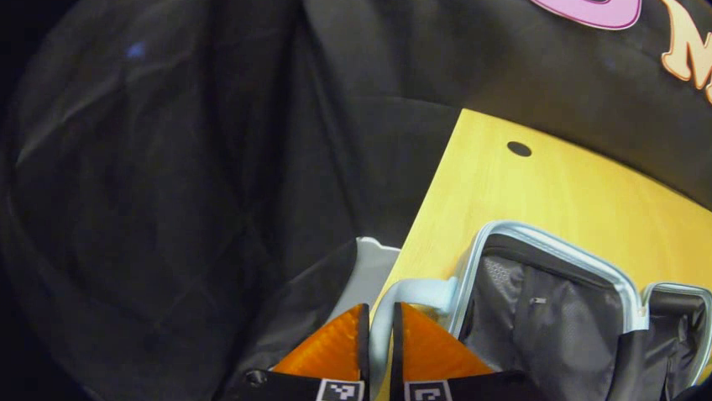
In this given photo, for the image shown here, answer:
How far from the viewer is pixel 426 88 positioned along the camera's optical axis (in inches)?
21.74

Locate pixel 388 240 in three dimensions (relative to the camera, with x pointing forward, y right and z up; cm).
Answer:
(102.9, 12.4, -17.9)

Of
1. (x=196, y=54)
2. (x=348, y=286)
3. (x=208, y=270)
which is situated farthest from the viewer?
(x=348, y=286)

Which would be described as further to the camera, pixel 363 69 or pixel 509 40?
pixel 363 69

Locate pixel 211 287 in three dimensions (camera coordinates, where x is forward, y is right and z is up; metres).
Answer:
(0.509, -0.328, -0.217)

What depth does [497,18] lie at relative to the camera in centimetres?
35.1

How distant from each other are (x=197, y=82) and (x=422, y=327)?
48.9 cm

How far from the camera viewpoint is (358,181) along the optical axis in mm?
843

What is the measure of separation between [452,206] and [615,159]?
0.521 metres

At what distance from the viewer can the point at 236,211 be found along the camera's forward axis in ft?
1.804

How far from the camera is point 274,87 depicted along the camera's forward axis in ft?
1.722

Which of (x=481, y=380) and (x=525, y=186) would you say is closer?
(x=481, y=380)

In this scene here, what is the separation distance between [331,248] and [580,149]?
2.619 ft

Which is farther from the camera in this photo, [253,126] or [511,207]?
[253,126]

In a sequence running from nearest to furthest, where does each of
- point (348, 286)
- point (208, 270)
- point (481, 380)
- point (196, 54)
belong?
point (481, 380)
point (196, 54)
point (208, 270)
point (348, 286)

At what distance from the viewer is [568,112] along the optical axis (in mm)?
430

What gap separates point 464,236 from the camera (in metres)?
0.306

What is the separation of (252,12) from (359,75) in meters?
0.314

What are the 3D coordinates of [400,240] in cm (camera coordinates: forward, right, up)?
(100.0, 16.6, -17.1)

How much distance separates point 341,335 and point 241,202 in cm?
51.6

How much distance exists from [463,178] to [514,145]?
0.186m

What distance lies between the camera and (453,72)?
492 millimetres

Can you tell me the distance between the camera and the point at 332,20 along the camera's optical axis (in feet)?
1.594
